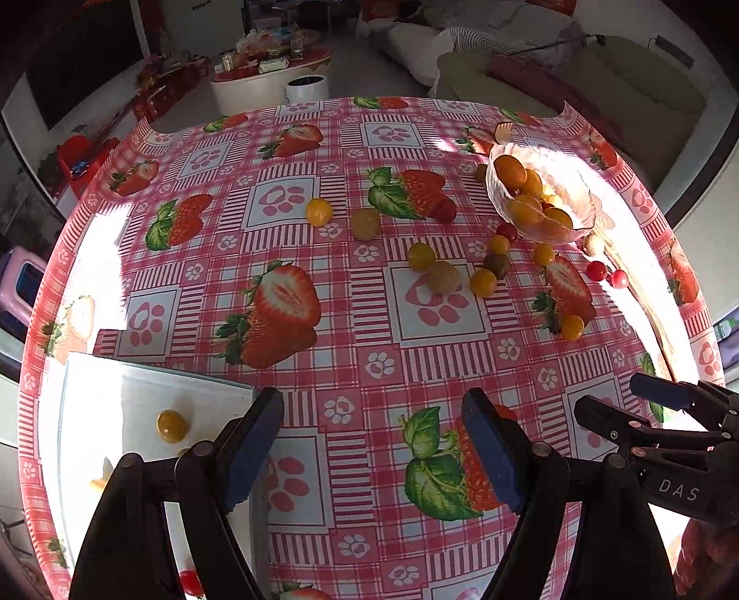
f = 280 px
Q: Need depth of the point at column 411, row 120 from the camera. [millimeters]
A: Looks like 331 mm.
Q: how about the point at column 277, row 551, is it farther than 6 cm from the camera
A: yep
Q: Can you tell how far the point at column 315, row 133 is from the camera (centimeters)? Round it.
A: Looks like 31 cm.
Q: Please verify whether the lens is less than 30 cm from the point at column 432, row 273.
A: yep
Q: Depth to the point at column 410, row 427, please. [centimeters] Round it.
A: Around 17 cm.
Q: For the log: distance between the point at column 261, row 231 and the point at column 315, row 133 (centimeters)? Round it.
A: roughly 18 cm
